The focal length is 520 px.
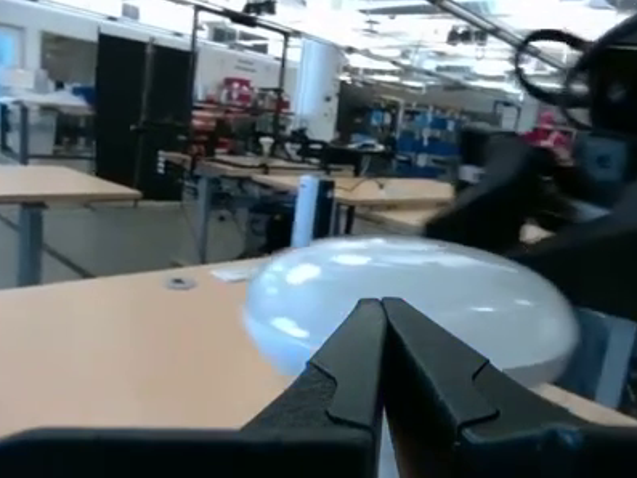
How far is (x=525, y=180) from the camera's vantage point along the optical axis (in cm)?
22.4

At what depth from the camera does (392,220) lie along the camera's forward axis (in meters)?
2.362

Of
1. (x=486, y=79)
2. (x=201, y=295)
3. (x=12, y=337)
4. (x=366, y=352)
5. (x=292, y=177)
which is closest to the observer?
(x=366, y=352)

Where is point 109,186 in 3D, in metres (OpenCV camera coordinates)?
(-0.897, -0.225, 2.269)

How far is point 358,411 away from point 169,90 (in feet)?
12.882

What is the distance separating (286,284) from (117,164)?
3.673 meters

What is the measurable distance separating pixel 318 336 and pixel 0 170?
8.750 feet

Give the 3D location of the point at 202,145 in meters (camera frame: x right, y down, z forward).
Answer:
(-0.783, -0.640, 3.564)

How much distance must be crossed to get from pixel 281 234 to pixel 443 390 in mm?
3267

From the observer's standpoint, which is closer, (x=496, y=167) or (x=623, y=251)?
(x=623, y=251)

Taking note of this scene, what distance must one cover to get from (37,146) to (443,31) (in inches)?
158.78

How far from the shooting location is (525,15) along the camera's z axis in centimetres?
478.5

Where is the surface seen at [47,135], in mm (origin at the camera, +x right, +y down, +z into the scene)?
(-2294, -878, 4462)

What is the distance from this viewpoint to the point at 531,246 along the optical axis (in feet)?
0.588

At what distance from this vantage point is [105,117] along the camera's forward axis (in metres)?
3.493

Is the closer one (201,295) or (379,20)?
(201,295)

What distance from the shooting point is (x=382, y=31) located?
5472 mm

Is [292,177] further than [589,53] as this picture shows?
Yes

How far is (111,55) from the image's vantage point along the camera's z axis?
3.526m

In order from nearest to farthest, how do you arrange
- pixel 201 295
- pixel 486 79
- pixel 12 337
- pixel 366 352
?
pixel 366 352 < pixel 12 337 < pixel 201 295 < pixel 486 79

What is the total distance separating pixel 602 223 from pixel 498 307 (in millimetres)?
64

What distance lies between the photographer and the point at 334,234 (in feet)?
7.923

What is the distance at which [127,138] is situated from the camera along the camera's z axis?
3564 millimetres
